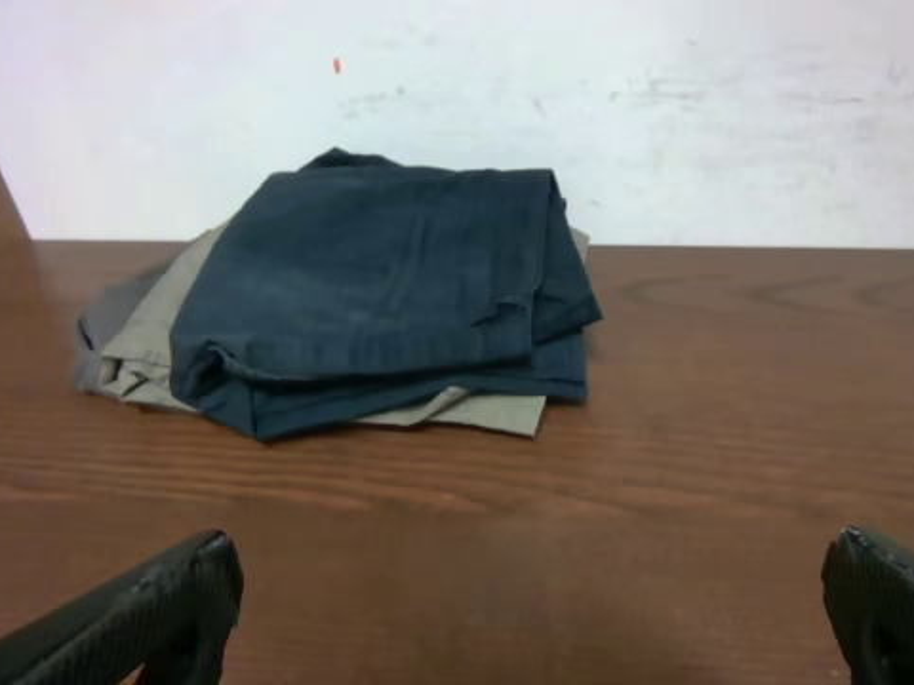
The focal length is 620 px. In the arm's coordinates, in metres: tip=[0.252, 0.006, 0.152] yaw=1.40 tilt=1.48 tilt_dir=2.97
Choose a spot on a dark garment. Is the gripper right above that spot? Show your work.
Dark garment: at (393, 284)
Spot straight below the gripper: below the image
Offset right in the image ≈ -0.090 m
Offset up in the image ≈ 0.290 m
Image right, in the arm's axes = (cos(yaw), sin(yaw)) = (cos(1.40), sin(1.40)) = (0.170, 0.985)
Image up, in the arm's axes = (-sin(yaw), cos(yaw)) = (-0.985, 0.170)
Move = offset right · image right + offset up · image up = -0.090 · (0.170, 0.985) + 0.290 · (-0.985, 0.170) = (-0.301, -0.039) m
Target = tip + move = (0.252, 0.006) + (-0.301, -0.039) = (-0.049, -0.033) m
Length of the move = √((-0.301)² + (-0.039)²) = 0.304 m
Lined up (within 0.02 m)? 0.304 ≥ 0.02, so no
